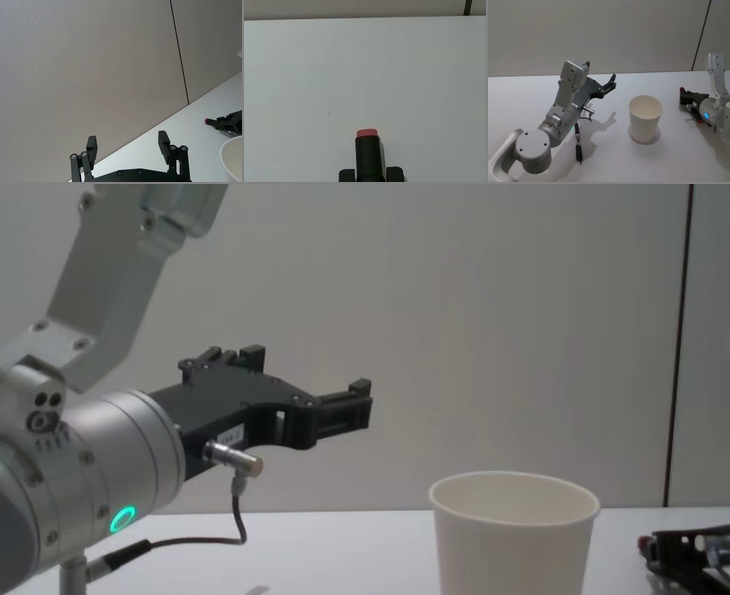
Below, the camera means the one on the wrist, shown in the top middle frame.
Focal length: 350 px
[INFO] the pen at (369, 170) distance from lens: 6.3 in
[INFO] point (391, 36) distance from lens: 9.7 in
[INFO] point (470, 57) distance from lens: 9.1 in
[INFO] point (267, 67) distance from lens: 9.5 in
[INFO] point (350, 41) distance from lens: 9.8 in
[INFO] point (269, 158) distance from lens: 8.1 in
